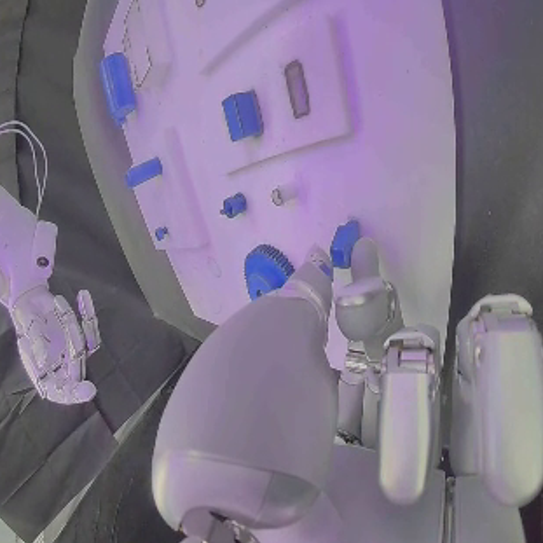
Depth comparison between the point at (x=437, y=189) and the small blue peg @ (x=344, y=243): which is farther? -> The small blue peg @ (x=344, y=243).
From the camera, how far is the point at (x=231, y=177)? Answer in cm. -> About 19.5 cm.
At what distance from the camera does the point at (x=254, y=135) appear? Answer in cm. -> About 14.2 cm.
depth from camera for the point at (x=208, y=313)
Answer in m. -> About 0.367 m.
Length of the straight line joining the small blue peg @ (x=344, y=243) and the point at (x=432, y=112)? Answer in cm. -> About 7.0 cm.
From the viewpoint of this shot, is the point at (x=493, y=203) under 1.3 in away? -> No.
